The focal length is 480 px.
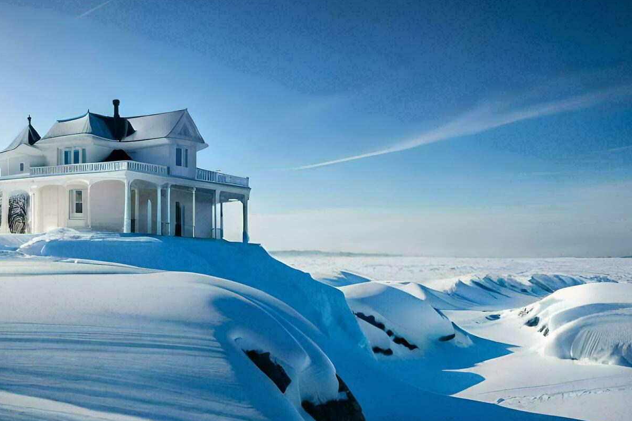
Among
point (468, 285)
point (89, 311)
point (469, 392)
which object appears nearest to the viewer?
point (89, 311)

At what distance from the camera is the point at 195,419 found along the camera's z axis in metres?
4.58

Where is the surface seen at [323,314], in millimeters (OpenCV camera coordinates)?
(295, 4163, 19136)

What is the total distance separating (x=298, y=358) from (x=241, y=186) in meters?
24.1

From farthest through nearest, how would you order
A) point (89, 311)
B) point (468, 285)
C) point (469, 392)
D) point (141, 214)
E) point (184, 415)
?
1. point (468, 285)
2. point (141, 214)
3. point (469, 392)
4. point (89, 311)
5. point (184, 415)

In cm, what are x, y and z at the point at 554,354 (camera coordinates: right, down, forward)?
(907, 551, 1863)

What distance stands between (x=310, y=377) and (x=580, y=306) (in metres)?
19.2

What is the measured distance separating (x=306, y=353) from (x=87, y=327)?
3078 mm

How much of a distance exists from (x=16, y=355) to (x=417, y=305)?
21.8 meters

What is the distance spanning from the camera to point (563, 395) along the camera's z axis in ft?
42.1

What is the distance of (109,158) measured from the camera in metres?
28.4

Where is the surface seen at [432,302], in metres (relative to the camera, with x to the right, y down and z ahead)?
(9.43, 7.54, 39.41)

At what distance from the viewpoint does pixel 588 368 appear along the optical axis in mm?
16481

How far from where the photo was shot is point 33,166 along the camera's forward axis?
28696 mm

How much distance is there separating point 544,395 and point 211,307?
1037cm

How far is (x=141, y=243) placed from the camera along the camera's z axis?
19.2 meters

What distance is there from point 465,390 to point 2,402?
14.3m

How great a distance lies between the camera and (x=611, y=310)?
68.4 ft

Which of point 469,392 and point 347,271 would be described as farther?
point 347,271

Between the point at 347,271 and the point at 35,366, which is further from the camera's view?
the point at 347,271

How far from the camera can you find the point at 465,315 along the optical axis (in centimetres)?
3648

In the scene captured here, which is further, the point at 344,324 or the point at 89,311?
the point at 344,324

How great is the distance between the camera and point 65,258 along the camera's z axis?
45.2ft
